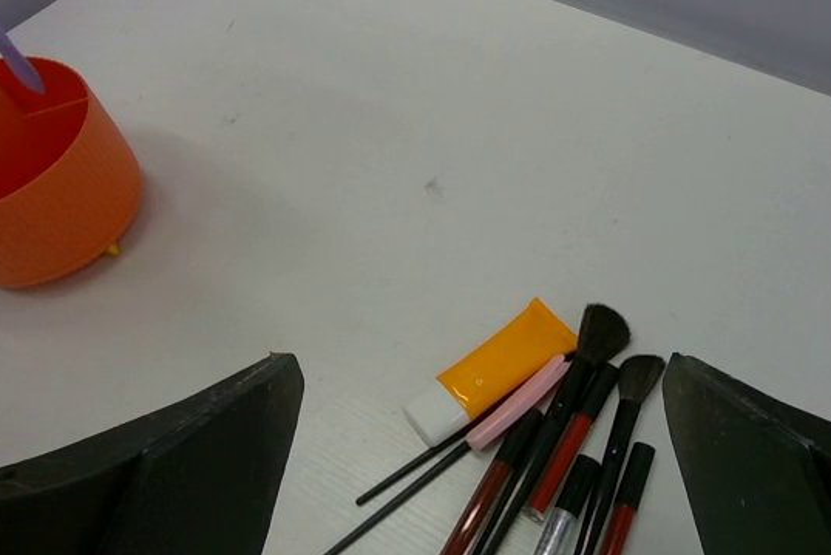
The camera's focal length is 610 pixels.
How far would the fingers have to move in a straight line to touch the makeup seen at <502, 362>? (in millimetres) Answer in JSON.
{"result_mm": 227}

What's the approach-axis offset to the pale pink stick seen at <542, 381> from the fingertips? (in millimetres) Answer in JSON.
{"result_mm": 113}

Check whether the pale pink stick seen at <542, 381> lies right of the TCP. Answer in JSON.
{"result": true}

